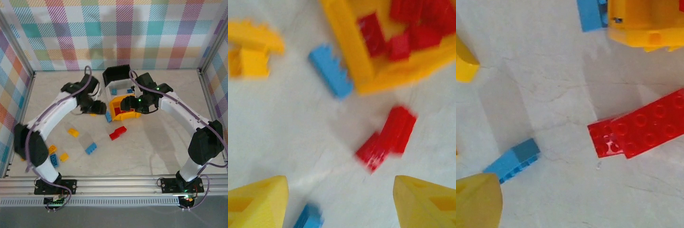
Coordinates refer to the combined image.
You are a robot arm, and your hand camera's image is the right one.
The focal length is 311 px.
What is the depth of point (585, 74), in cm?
29.7
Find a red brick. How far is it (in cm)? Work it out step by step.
Location: (645, 124)
Opposite edges: (647, 105), (664, 142)
Size in pixels = √((664 − 647)² + (142 − 105)²) = 41 px
Physical size ≈ 3.1 cm
Distance = focal length × physical size / size in pixels = 311 × 3.1 / 41 = 23.5 cm
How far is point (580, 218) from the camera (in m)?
0.329
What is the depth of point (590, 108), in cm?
30.0
